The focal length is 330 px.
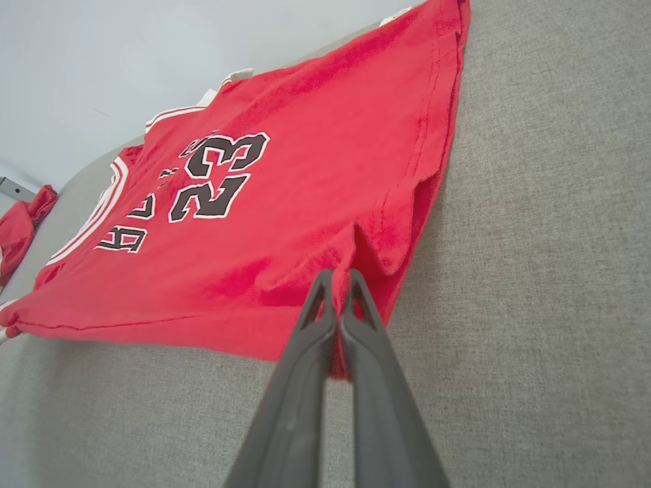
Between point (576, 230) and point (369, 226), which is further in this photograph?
point (369, 226)

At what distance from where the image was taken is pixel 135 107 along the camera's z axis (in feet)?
2.275

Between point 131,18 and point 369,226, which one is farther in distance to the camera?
point 131,18

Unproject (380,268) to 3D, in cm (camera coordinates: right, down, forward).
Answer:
(2.4, 1.1, 14.3)

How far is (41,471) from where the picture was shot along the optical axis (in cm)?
22.7

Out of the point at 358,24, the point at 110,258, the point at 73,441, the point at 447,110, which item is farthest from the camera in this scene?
the point at 358,24

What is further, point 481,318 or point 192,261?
point 192,261

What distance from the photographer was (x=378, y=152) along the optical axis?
0.197 metres

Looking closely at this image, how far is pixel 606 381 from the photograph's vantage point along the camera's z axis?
0.095m

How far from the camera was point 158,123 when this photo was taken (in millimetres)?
425

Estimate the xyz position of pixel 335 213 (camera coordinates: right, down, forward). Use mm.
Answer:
(5, -16, 181)

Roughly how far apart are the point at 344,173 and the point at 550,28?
0.148 metres

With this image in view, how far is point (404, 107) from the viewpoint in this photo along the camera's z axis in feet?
0.688

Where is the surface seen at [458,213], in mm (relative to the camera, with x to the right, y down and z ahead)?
(62, -15, 152)

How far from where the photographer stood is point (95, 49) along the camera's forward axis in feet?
1.996

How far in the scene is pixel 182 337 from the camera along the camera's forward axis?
0.196 meters

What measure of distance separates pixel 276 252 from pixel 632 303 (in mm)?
156

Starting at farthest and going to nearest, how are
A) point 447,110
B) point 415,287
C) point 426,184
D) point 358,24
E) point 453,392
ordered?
point 358,24, point 447,110, point 426,184, point 415,287, point 453,392

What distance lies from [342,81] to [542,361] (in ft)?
0.777

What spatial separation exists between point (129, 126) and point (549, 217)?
0.823 metres

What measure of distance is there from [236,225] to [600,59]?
22.2 centimetres

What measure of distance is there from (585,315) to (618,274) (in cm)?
2.0

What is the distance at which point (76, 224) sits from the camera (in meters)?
0.428
